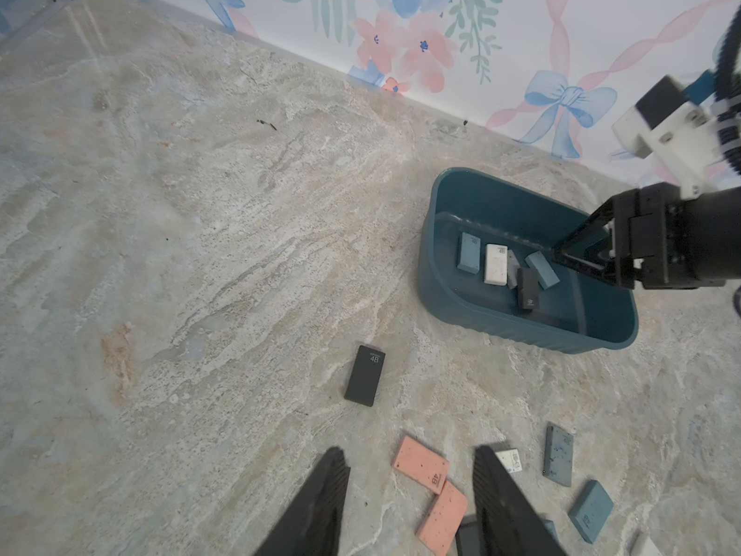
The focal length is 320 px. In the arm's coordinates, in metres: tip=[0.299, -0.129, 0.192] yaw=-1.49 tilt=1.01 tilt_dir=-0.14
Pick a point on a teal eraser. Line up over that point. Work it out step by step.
Teal eraser: pixel (537, 262)
Where the gripper would land: (335, 463)
Error right in the picture ≈ 0.228 m
Error up in the picture ≈ 0.208 m
Picture right, in the arm's axes = (cos(yaw), sin(yaw)) = (cos(-1.49), sin(-1.49)) = (0.081, -0.997)
Picture up, in the arm's axes = (-sin(yaw), cos(yaw)) = (0.997, 0.081)
Move = error right × picture right + error up × picture up = 0.228 × (0.081, -0.997) + 0.208 × (0.997, 0.081) = (0.226, -0.210) m
Target = tip + move = (0.299, -0.129) + (0.226, -0.210) = (0.525, -0.339) m
Distance to move = √(0.226² + (-0.210)²) = 0.309 m
Lined up before moving (within 0.02 m)? 0.309 ≥ 0.02, so no
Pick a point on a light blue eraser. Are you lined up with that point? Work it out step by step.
Light blue eraser: pixel (469, 250)
Where the gripper would land: (335, 463)
Error right in the picture ≈ 0.130 m
Error up in the picture ≈ 0.204 m
Picture right, in the arm's axes = (cos(yaw), sin(yaw)) = (cos(-1.49), sin(-1.49)) = (0.081, -0.997)
Picture up, in the arm's axes = (-sin(yaw), cos(yaw)) = (0.997, 0.081)
Move = error right × picture right + error up × picture up = 0.130 × (0.081, -0.997) + 0.204 × (0.997, 0.081) = (0.214, -0.113) m
Target = tip + move = (0.299, -0.129) + (0.214, -0.113) = (0.513, -0.242) m
Distance to move = √(0.214² + (-0.113)²) = 0.242 m
Lined up (within 0.02 m)? 0.242 ≥ 0.02, so no
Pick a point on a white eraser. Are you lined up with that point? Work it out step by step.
White eraser: pixel (497, 253)
Where the gripper would land: (335, 463)
Error right in the picture ≈ 0.163 m
Error up in the picture ≈ 0.204 m
Picture right, in the arm's axes = (cos(yaw), sin(yaw)) = (cos(-1.49), sin(-1.49)) = (0.081, -0.997)
Picture up, in the arm's axes = (-sin(yaw), cos(yaw)) = (0.997, 0.081)
Move = error right × picture right + error up × picture up = 0.163 × (0.081, -0.997) + 0.204 × (0.997, 0.081) = (0.217, -0.146) m
Target = tip + move = (0.299, -0.129) + (0.217, -0.146) = (0.516, -0.275) m
Distance to move = √(0.217² + (-0.146)²) = 0.262 m
Lined up (within 0.02 m)? 0.262 ≥ 0.02, so no
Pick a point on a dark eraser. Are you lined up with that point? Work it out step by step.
Dark eraser: pixel (369, 358)
Where the gripper would land: (335, 463)
Error right in the picture ≈ 0.020 m
Error up in the picture ≈ 0.077 m
Picture right, in the arm's axes = (cos(yaw), sin(yaw)) = (cos(-1.49), sin(-1.49)) = (0.081, -0.997)
Picture up, in the arm's axes = (-sin(yaw), cos(yaw)) = (0.997, 0.081)
Move = error right × picture right + error up × picture up = 0.020 × (0.081, -0.997) + 0.077 × (0.997, 0.081) = (0.078, -0.014) m
Target = tip + move = (0.299, -0.129) + (0.078, -0.014) = (0.377, -0.143) m
Distance to move = √(0.078² + (-0.014)²) = 0.079 m
Lined up (within 0.02 m)? 0.079 ≥ 0.02, so no
